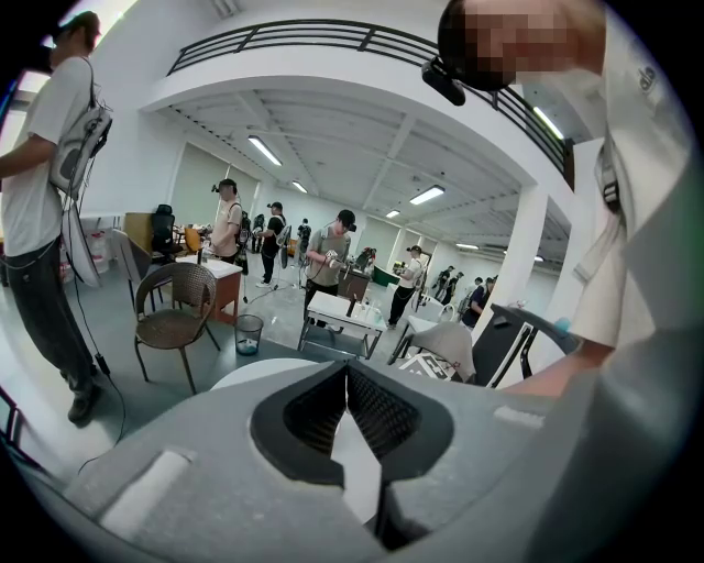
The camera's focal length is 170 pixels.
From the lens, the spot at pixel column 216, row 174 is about 315 cm away.
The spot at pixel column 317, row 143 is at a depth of 253 cm.
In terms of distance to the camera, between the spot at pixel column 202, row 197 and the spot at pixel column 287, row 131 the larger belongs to the spot at pixel column 202, row 197.
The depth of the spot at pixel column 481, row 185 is 200 cm.
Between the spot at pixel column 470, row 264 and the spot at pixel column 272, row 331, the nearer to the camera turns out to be the spot at pixel column 272, row 331.
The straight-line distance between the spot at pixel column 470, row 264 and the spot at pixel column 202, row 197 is 741 cm.
